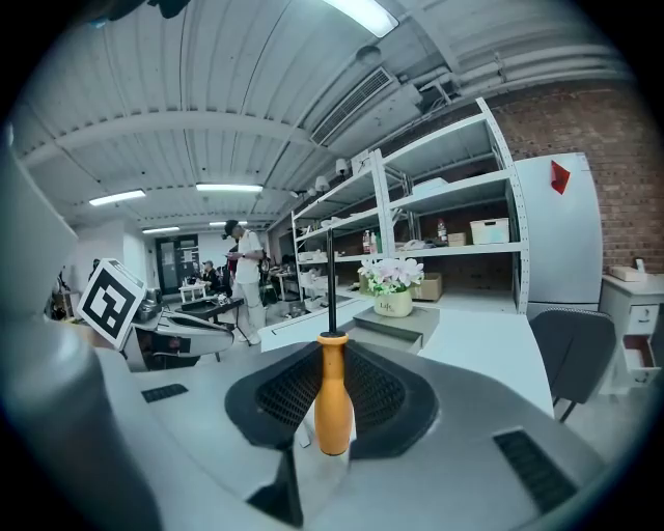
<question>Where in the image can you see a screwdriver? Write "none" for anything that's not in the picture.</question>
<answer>column 330, row 389</answer>
